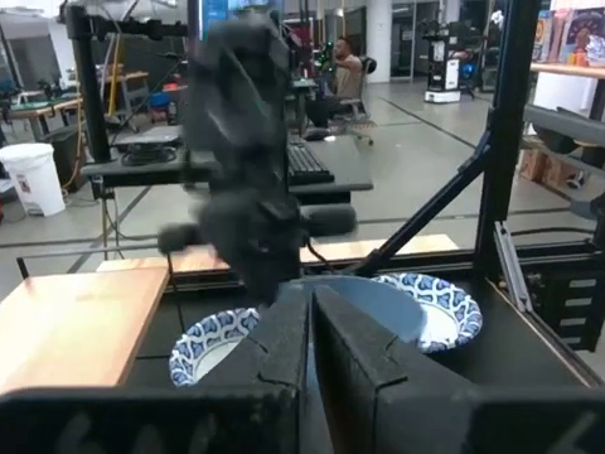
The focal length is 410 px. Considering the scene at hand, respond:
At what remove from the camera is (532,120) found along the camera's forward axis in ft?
10.36

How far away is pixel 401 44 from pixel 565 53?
114.16 inches

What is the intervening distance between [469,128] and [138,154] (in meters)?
4.53

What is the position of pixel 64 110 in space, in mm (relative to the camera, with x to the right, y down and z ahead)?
(-2606, -1280, 4279)

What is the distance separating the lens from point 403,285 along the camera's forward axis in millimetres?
693

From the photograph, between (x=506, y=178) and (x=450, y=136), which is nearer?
(x=506, y=178)

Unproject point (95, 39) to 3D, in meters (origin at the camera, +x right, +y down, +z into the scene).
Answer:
(-0.526, -0.475, 0.995)

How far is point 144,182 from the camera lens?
1.10 m

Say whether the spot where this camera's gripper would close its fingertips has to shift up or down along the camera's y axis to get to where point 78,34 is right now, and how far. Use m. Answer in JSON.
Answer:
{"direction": "up", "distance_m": 0.492}

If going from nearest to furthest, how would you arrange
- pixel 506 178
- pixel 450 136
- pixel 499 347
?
pixel 499 347, pixel 506 178, pixel 450 136

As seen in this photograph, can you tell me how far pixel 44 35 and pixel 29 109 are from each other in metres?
1.00

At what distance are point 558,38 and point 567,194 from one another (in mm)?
1152

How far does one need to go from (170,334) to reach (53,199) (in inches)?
138.82

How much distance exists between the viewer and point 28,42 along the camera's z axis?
166.36 inches

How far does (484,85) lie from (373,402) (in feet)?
20.31

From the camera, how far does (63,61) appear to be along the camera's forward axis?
4.47 metres

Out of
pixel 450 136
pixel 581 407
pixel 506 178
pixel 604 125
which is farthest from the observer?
pixel 450 136

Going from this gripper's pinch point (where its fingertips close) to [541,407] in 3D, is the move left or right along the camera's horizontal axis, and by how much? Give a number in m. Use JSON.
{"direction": "right", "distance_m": 0.019}

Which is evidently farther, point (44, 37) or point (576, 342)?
point (44, 37)

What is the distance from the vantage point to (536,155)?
141.16 inches

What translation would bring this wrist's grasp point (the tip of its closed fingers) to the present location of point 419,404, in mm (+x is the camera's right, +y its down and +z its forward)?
(12, 0, -62)

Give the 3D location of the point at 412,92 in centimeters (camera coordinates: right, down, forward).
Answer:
(153.3, -188.1, 585.8)

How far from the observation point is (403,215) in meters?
3.12

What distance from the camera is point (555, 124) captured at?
2910 mm

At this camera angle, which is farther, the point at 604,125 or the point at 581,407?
the point at 604,125

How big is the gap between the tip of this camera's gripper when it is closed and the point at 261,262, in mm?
245

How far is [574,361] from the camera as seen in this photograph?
1.831ft
